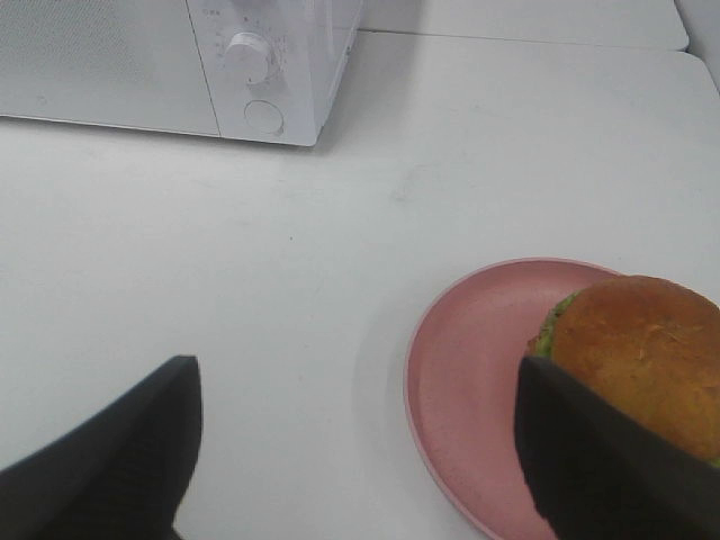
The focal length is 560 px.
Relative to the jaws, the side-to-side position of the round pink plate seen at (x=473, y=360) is eight centimetres right.
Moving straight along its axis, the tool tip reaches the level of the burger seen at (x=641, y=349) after fifteen centimetres.
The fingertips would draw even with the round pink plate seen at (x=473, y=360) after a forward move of twenty-three centimetres.
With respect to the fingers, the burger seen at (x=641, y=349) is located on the right.
